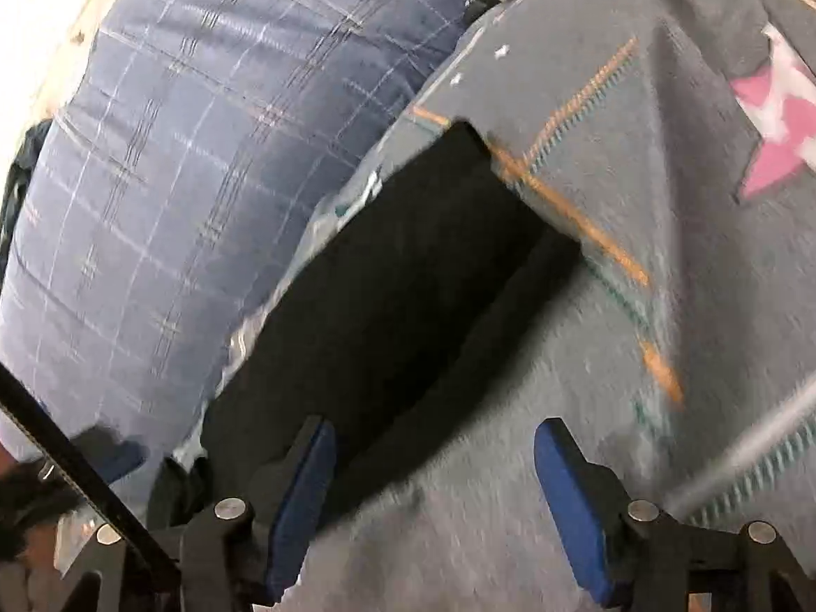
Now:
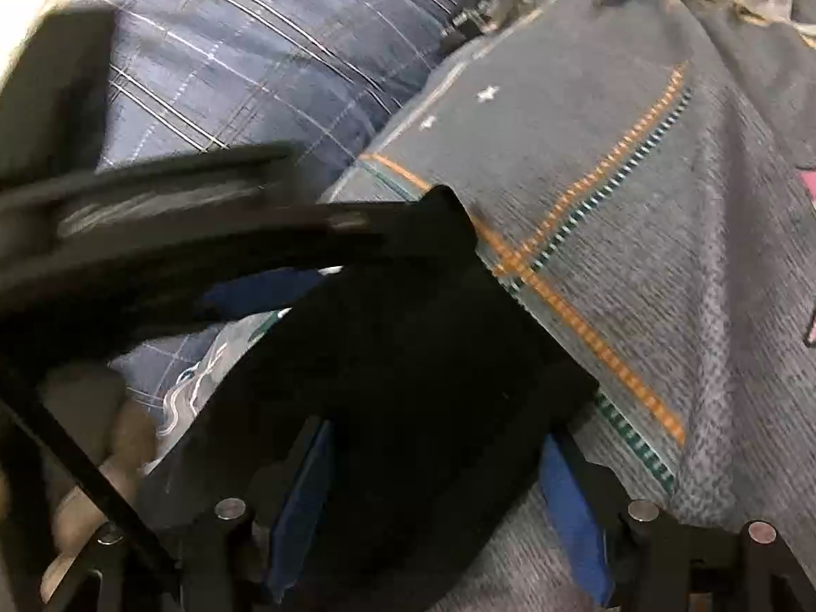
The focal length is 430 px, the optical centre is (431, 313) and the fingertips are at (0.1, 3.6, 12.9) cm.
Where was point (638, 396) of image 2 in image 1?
[610, 252]
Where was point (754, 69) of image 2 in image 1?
[704, 8]
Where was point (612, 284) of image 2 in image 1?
[588, 175]
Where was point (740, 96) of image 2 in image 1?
[686, 30]
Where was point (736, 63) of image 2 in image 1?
[690, 5]
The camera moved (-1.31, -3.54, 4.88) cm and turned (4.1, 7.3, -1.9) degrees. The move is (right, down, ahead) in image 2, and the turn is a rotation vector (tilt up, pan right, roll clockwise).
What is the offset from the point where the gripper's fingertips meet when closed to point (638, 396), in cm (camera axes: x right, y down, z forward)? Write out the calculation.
In image 1: (610, 252)
Lens distortion: too large to triangulate
Estimated depth ≈ 11.4 cm
Right of the camera ≈ 6.1 cm
Down from the camera ≈ 2.4 cm
Offset = (right, down, depth) - fingertips = (6.1, 2.4, 11.4) - (0.1, 3.6, 12.9) = (6.0, -1.2, -1.5) cm
Between the fingers? no
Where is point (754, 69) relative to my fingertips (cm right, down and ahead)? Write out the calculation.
In image 1: (704, 8)
Lens distortion: significant, but it mostly cancels in the depth
With the camera's turn undone = (704, 8) rotated by (-4.1, -7.3, 1.9) degrees = (631, 78)
Disparity in x = 631 - 754 = -123 px
Pixels from centre = 631 - 431 = 200 px
Depth = (focal length · move right - pixels from centre · move ahead) / disparity = (430 · (-1.31) - 200 · 4.88) / (-123) = (-563.3 - 976) / (-123) = -1539.3 / (-123) = 12.5 cm
Right of the camera ≈ 14.2 cm
Down from the camera ≈ -10.7 cm
Offset = (right, down, depth) - fingertips = (14.2, -10.7, 12.5) - (0.1, 3.6, 12.9) = (14.1, -14.3, -0.4) cm
Between the fingers? no
